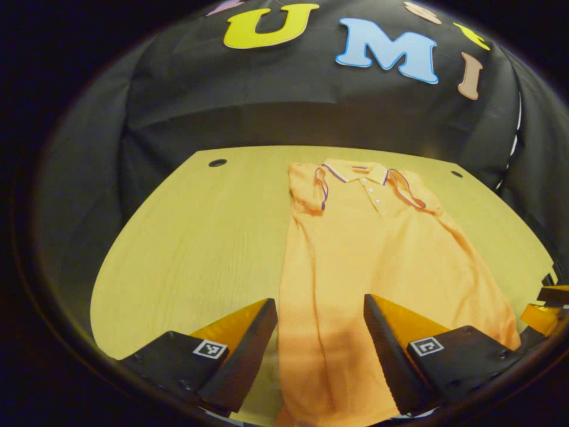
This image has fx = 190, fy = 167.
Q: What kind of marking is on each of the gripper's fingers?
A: A black-and-white square tag
Q: In terms of distance from the camera, does the point at column 440, row 264 exceed the point at column 417, row 302?
A: yep
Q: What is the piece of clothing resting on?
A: The shirt is lying on a light wooden table.
Q: Looking at this photo, would you say the point at column 332, row 205 is nearer to the camera than the point at column 355, row 85?
A: yep
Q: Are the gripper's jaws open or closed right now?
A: The gripper is open, with a wide gap between its two jaws.
Q: Range to the orange shirt at pixel column 367, row 261? I need it in cm. Number only.
A: 23.4
